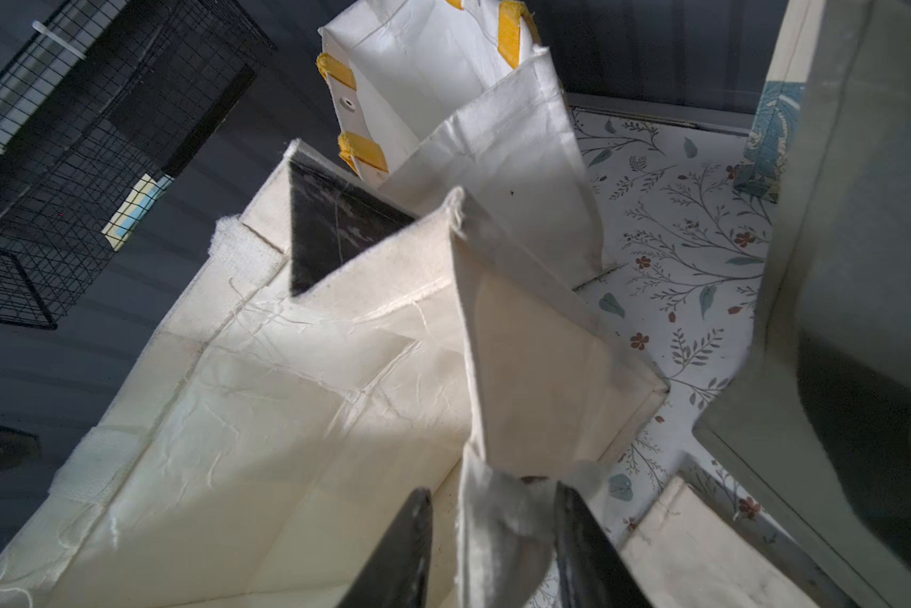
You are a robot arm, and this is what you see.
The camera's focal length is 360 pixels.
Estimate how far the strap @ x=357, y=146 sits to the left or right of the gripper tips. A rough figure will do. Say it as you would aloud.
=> eleven centimetres left
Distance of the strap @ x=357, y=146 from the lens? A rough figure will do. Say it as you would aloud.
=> twenty-eight centimetres
